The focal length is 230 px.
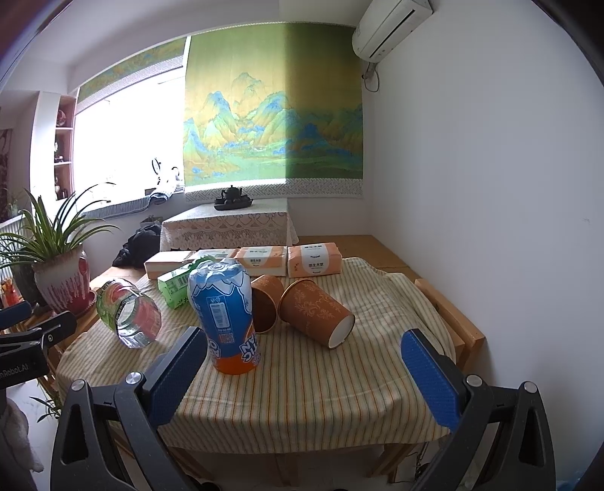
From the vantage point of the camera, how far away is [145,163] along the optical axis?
6.852 feet

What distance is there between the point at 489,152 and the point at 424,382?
948 millimetres

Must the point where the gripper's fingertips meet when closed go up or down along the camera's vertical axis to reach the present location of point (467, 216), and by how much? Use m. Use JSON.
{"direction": "up", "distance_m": 0.227}

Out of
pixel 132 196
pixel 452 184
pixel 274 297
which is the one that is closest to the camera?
pixel 274 297

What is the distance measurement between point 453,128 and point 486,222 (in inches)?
17.95

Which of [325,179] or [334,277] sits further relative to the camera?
[325,179]

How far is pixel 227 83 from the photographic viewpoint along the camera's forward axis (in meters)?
1.405

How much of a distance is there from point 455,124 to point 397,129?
601mm

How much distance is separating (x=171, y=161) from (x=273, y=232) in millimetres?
1906

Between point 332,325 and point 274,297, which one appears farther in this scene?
point 274,297

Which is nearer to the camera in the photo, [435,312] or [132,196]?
[435,312]

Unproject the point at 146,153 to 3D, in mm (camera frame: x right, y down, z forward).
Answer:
(-1817, -1262, 2033)

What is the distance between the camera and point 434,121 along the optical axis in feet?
2.872

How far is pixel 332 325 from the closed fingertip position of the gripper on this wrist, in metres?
0.151

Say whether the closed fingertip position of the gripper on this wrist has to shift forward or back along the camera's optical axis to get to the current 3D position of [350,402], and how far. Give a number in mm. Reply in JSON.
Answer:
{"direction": "forward", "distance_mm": 82}

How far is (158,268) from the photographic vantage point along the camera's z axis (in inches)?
18.60

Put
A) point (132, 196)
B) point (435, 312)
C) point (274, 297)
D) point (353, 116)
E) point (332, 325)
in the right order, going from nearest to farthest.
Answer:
1. point (332, 325)
2. point (274, 297)
3. point (435, 312)
4. point (353, 116)
5. point (132, 196)

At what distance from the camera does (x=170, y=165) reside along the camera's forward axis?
2.165 m

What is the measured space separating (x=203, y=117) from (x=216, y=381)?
1.963 meters

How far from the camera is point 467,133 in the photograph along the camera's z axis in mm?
675

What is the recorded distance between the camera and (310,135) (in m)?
1.640

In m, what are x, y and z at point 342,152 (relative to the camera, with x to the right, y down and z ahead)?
(0.315, -0.875, 1.708)

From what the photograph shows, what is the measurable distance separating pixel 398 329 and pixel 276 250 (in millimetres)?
317

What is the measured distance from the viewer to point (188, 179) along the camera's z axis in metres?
1.694

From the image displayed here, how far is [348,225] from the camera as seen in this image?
1.945 meters

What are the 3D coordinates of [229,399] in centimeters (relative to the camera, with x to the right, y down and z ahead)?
(-8.1, 15.0, 21.3)

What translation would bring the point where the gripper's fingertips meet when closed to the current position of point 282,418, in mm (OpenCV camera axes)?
(-22, 120, 65)
